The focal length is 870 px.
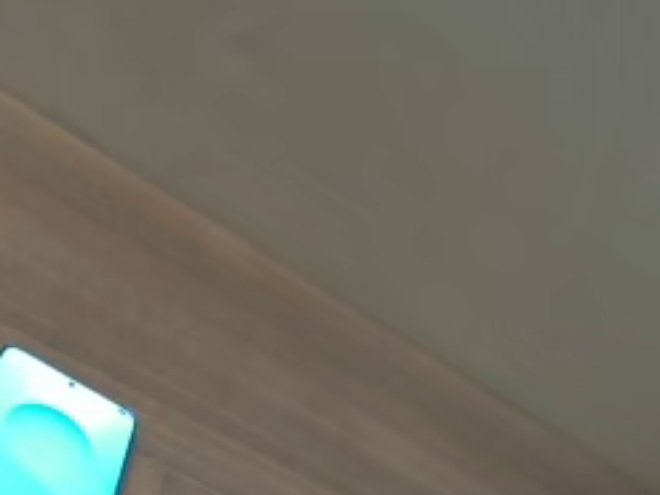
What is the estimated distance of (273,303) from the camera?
0.585 m

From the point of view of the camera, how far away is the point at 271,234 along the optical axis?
2.098 feet

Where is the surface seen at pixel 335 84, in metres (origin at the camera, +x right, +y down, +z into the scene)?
(0.001, -0.109, 0.593)

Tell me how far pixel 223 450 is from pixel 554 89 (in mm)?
343

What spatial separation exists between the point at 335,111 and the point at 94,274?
217mm

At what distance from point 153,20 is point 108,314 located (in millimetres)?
219

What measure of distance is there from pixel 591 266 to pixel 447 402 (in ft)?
0.487

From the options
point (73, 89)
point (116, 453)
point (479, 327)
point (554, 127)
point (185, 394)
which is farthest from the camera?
point (479, 327)

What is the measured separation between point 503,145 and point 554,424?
253 mm

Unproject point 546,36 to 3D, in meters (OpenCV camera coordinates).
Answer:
(0.137, -0.136, 0.591)

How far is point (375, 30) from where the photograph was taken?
0.578 meters

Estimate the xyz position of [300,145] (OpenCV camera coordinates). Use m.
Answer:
(-0.023, -0.070, 0.610)

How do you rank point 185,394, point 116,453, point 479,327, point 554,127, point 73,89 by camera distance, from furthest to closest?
point 479,327, point 554,127, point 73,89, point 185,394, point 116,453

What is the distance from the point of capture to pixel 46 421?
34.0 centimetres

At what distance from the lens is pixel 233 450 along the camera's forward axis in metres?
0.421

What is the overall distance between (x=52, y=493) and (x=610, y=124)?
0.461 metres

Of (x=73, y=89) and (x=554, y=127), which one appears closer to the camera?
(x=73, y=89)

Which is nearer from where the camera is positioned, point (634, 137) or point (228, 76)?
point (228, 76)

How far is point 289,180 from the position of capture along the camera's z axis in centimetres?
62.2

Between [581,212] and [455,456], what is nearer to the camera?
[455,456]

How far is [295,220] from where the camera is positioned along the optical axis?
0.637 metres

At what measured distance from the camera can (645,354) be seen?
0.714 m

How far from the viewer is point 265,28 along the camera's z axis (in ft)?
1.873
